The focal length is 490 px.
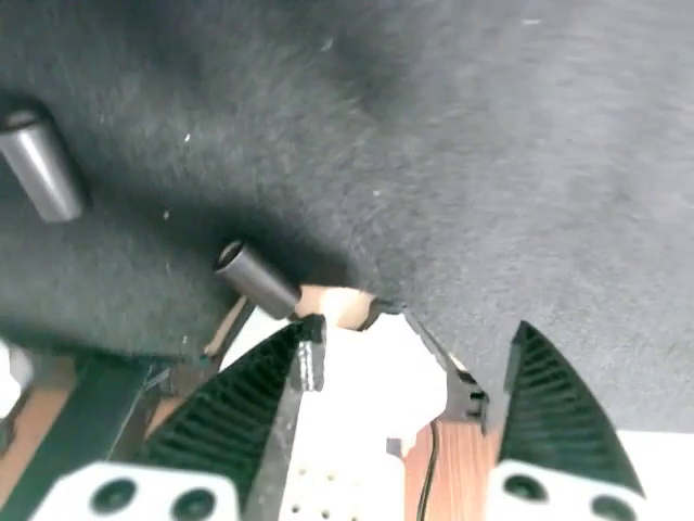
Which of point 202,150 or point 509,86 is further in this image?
point 202,150

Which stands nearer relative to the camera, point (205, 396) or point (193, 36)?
point (205, 396)

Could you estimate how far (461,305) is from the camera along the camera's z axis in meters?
0.209

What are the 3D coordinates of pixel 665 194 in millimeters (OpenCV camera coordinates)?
(102, -22, 164)

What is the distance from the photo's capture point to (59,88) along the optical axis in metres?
0.159

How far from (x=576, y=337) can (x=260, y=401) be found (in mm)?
165

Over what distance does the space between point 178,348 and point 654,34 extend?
23.4 cm

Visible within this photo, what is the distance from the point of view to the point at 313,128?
16.0 cm

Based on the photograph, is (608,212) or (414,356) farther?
(414,356)

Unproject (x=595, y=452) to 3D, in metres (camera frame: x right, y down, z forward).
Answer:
(0.040, 0.033, 0.084)

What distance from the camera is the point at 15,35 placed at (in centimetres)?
14.8

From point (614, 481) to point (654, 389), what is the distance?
0.628 ft

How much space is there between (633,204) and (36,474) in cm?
26.2

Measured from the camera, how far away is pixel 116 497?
74 mm

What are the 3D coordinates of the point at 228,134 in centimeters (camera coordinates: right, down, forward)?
(-4.4, -4.3, 16.4)

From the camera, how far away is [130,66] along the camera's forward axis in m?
0.152

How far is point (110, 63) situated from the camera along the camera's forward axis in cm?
15.2

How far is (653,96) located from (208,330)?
0.202 m

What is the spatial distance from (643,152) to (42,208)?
20.4cm

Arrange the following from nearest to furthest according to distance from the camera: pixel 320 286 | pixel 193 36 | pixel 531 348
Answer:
pixel 531 348 < pixel 193 36 < pixel 320 286

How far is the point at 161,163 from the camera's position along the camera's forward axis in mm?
174

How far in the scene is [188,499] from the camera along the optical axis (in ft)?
0.240

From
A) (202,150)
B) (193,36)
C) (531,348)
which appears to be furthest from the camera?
(202,150)
